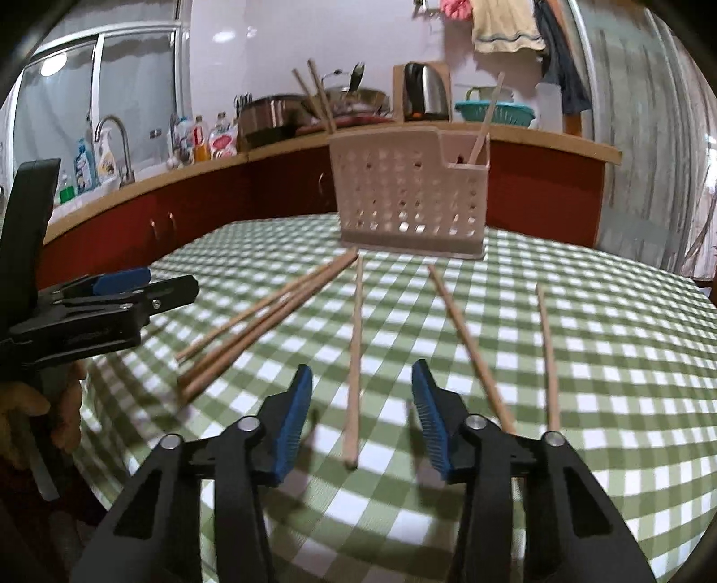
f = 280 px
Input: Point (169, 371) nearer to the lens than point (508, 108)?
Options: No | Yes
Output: Yes
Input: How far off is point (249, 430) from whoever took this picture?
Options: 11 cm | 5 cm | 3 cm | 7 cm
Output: 7 cm
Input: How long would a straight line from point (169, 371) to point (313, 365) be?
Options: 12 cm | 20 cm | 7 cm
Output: 12 cm
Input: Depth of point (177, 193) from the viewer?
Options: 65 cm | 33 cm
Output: 65 cm
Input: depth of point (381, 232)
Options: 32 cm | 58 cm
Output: 32 cm
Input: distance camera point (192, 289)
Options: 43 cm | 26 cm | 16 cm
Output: 16 cm
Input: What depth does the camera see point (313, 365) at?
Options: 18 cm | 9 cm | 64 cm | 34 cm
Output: 18 cm
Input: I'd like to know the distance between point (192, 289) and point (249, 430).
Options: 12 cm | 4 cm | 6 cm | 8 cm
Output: 12 cm
